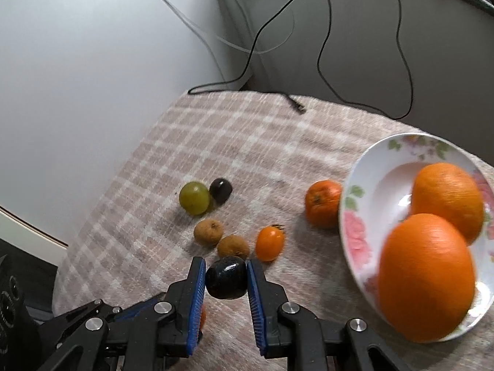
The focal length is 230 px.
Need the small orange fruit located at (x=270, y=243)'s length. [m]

0.034 m

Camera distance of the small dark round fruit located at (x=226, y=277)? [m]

0.115 m

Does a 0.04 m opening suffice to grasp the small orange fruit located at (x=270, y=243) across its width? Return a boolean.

true

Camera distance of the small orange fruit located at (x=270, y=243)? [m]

0.177 m

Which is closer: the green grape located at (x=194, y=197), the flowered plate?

the flowered plate

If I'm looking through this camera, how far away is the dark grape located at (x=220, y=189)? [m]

0.229 m

